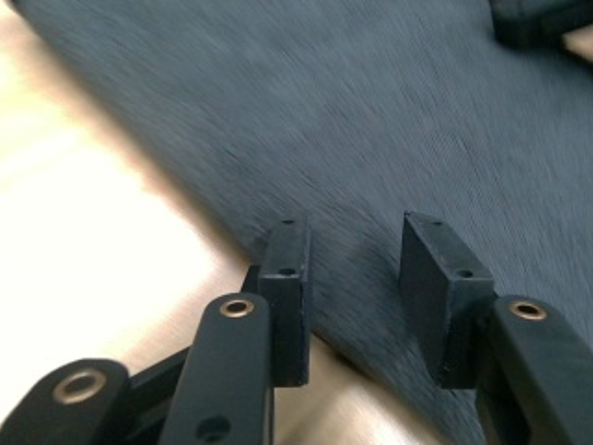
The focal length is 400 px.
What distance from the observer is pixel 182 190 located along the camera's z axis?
112 millimetres

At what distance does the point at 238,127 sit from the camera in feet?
0.412

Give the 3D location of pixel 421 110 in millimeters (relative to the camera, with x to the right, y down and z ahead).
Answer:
(51, -45, 159)

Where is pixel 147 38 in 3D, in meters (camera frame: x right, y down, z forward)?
(-0.051, -0.063, 0.138)

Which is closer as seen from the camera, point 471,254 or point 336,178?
point 471,254

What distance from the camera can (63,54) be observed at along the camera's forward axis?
123 millimetres

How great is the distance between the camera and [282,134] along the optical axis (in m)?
0.129

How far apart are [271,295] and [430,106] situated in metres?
0.122

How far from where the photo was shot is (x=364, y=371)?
0.093 meters

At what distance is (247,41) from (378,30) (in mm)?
62

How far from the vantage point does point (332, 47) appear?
0.166 meters

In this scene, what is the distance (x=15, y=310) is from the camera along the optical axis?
4.00 inches

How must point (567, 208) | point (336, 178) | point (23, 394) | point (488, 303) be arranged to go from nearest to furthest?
1. point (488, 303)
2. point (23, 394)
3. point (336, 178)
4. point (567, 208)

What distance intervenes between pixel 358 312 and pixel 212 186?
1.97 inches

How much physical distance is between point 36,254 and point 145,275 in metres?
0.028

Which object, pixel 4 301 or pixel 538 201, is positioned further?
pixel 538 201

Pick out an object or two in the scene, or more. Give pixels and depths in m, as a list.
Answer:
- cloth (445, 139): 0.152 m

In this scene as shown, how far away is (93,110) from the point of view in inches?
5.12
